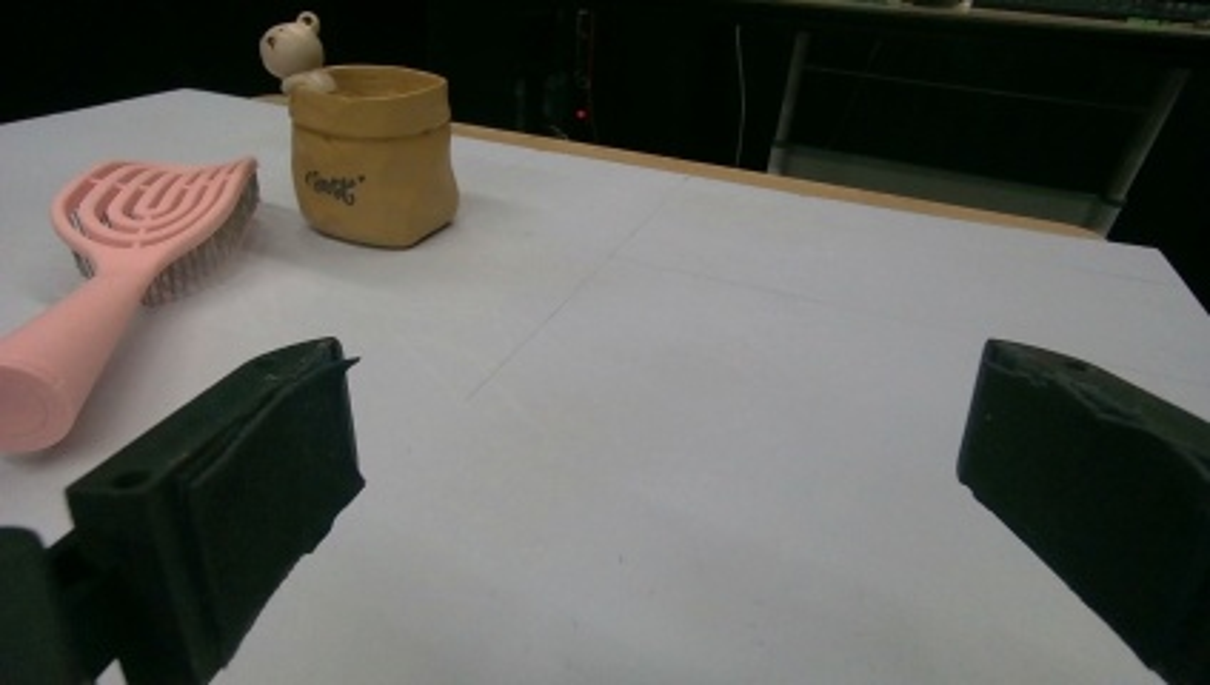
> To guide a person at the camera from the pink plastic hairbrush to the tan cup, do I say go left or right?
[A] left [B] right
B
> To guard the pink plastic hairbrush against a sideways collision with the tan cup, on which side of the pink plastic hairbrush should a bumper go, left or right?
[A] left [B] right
B
